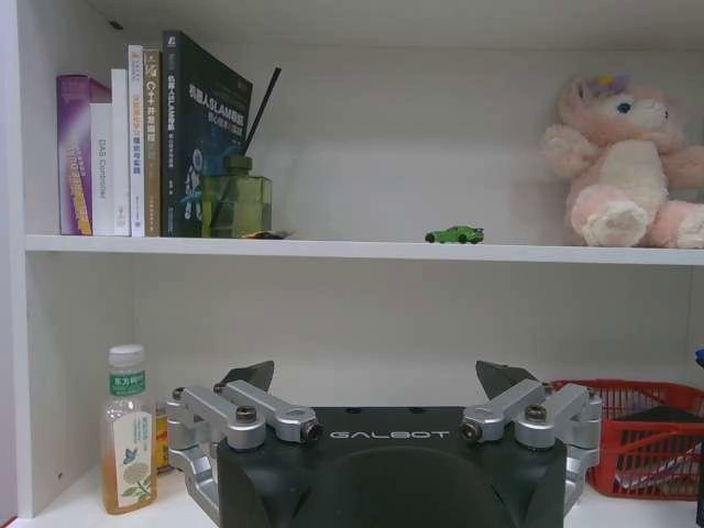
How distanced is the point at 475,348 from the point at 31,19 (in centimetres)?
77.3

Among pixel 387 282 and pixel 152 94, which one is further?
pixel 387 282

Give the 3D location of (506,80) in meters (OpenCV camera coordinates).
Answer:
(0.255, -0.317, 0.719)

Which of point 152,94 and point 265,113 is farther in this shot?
point 265,113

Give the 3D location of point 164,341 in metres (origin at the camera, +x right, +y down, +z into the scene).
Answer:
(-0.331, 0.125, 0.757)

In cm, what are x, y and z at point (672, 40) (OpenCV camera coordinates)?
(49.9, -36.0, 67.3)

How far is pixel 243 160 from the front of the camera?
24.21 inches

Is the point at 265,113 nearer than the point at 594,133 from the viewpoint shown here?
No

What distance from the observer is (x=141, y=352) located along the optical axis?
556mm

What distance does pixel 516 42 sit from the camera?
2.259 ft

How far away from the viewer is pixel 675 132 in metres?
0.624

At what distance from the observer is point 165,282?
2.462 ft

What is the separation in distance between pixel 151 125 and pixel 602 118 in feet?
2.074

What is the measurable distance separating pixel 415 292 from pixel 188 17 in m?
0.553

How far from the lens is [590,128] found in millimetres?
644

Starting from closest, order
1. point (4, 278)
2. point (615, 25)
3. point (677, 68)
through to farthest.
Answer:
1. point (4, 278)
2. point (615, 25)
3. point (677, 68)

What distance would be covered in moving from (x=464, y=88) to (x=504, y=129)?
0.095 m

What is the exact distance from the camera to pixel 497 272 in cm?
74.3

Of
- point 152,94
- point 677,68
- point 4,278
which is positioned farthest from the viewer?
point 677,68

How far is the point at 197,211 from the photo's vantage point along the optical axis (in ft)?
1.981

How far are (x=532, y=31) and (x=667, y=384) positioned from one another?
62.3cm

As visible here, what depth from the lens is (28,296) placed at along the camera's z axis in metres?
0.513
